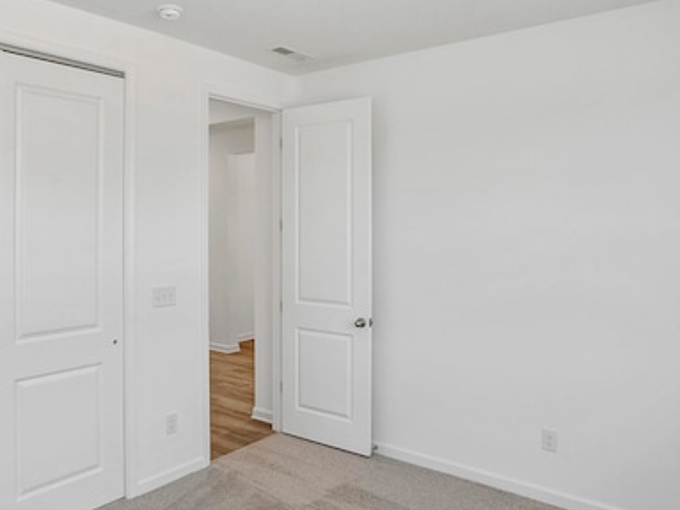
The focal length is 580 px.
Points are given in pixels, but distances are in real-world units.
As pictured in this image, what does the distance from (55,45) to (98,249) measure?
1.02 meters

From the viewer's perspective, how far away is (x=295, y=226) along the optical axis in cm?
396

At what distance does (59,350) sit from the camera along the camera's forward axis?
278 centimetres

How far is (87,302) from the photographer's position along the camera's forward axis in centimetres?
288

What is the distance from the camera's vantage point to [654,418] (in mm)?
2923

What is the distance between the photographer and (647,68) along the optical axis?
2.85 metres

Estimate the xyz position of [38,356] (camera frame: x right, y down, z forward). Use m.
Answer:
(-1.44, 0.48, 2.70)

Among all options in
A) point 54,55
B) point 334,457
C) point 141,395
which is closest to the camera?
point 54,55

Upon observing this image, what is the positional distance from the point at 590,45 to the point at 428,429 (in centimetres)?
235

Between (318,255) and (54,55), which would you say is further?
(318,255)

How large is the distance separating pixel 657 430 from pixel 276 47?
286cm

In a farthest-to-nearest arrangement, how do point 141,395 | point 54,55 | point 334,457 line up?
point 334,457
point 141,395
point 54,55

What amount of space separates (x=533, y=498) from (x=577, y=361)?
2.60 ft

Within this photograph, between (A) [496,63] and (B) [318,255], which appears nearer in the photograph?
(A) [496,63]

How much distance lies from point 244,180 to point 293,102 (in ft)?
9.78

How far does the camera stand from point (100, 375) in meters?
2.96

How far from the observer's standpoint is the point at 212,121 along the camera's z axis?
588 cm

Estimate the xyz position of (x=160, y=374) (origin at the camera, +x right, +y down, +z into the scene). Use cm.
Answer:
(-102, 67, 325)

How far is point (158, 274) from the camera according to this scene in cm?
320

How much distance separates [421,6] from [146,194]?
1742 mm

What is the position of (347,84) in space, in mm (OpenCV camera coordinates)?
(44, -1167, 3892)

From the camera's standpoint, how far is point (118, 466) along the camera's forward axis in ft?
10.1
